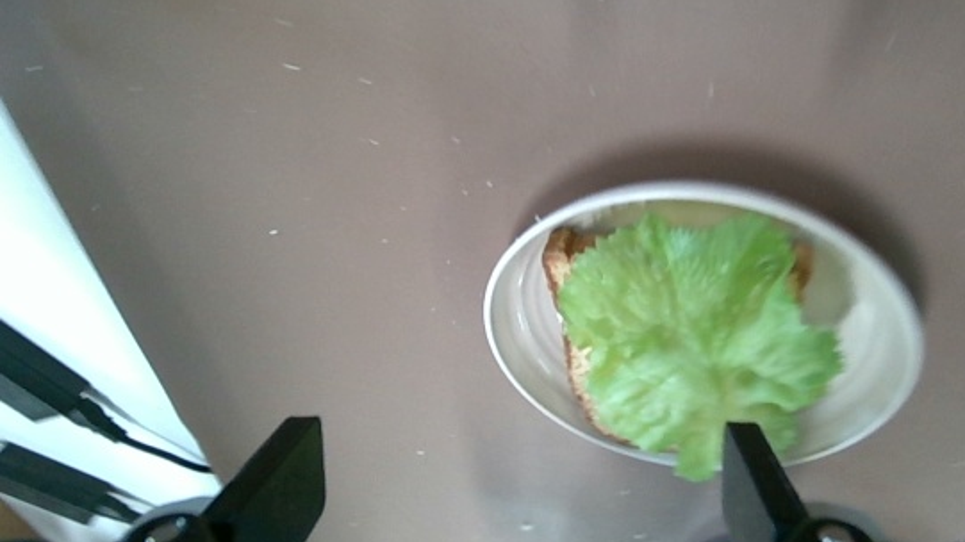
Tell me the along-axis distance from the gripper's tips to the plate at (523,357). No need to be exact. 7 inches
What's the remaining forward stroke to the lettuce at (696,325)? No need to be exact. 4 inches
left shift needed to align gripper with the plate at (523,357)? yes
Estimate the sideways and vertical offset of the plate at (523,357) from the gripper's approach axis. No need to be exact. left 1 inch, then down 2 inches
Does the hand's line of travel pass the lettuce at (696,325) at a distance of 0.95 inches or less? no
